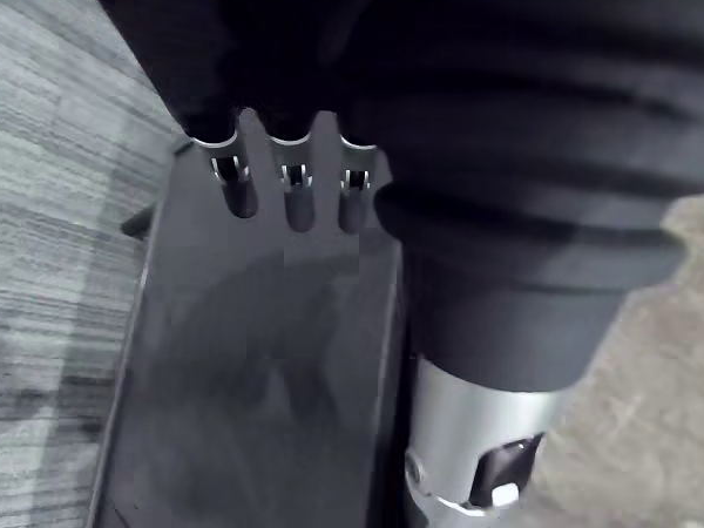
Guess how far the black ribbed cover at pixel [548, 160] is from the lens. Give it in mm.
46 mm
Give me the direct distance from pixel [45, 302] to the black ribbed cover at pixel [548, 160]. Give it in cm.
70.7 cm
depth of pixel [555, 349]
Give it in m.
0.062 m
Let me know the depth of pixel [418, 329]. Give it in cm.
7.5 cm
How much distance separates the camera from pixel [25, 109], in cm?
54.7 cm
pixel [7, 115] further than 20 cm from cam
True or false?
True
